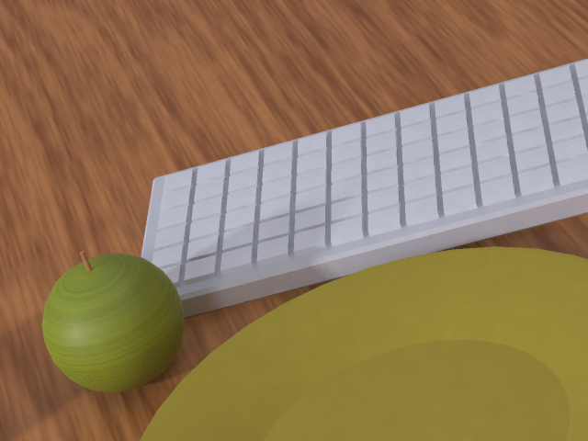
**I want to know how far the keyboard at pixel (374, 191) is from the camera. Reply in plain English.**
The distance from the camera to the keyboard at pixel (374, 191) is 38.4 inches.

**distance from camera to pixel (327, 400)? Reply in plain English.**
The range from the camera to pixel (327, 400) is 33.9 inches.

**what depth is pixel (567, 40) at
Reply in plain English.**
The camera is separated from pixel (567, 40) by 42.4 inches.

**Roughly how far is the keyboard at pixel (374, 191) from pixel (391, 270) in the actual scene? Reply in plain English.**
distance from the keyboard at pixel (374, 191) to pixel (391, 270) is roughly 3.0 inches

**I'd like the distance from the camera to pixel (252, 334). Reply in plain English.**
Pixel (252, 334) has a depth from the camera of 35.5 inches.

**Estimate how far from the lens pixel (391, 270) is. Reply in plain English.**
The image puts pixel (391, 270) at a depth of 35.7 inches.

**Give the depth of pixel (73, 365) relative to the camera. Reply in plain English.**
From the viewpoint of this photo, pixel (73, 365) is 35.4 inches away.

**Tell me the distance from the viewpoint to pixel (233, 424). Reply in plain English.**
The camera depth at pixel (233, 424) is 33.8 inches.

